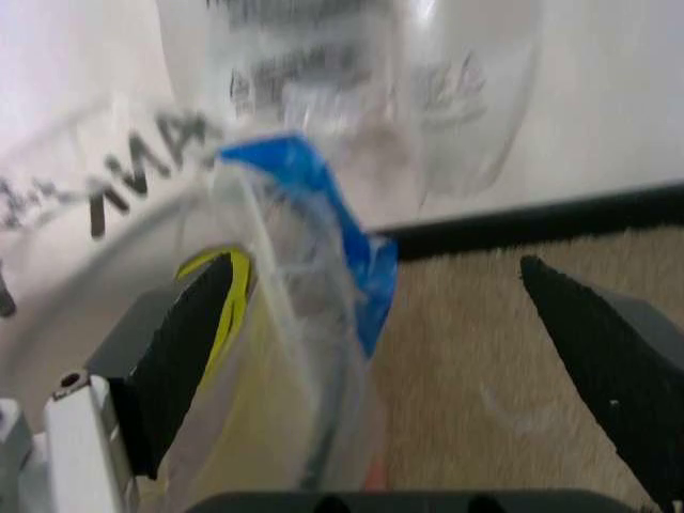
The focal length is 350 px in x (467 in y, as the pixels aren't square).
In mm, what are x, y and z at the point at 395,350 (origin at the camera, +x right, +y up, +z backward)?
(75, -88, -442)

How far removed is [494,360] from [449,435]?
0.085 meters

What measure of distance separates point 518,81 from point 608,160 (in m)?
0.267

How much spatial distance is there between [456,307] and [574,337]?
0.364m

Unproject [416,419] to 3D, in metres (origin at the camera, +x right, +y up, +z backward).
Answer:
(0.090, -0.138, -0.395)

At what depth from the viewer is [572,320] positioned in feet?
0.314

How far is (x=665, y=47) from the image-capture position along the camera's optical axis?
12.47 inches

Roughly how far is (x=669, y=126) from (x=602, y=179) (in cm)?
6.6

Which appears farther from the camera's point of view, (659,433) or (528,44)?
(528,44)

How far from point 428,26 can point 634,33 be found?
0.261 m

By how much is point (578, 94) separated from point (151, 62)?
46.1cm

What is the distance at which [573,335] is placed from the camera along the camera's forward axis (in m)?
0.095

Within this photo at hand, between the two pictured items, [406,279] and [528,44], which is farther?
[406,279]

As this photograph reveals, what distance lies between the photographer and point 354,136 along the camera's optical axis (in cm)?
36.7

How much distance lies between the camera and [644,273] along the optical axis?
39.4cm

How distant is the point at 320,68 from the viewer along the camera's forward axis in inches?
12.97

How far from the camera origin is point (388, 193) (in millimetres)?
452

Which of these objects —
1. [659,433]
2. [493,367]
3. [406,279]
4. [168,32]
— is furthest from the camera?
[406,279]

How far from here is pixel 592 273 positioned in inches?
16.21

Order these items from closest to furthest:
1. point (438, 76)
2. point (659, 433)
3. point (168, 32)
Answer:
point (659, 433), point (438, 76), point (168, 32)

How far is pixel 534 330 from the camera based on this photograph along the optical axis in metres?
0.402

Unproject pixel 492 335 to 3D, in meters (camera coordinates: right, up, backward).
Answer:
(0.186, -0.070, -0.415)

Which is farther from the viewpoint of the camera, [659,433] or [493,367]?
[493,367]
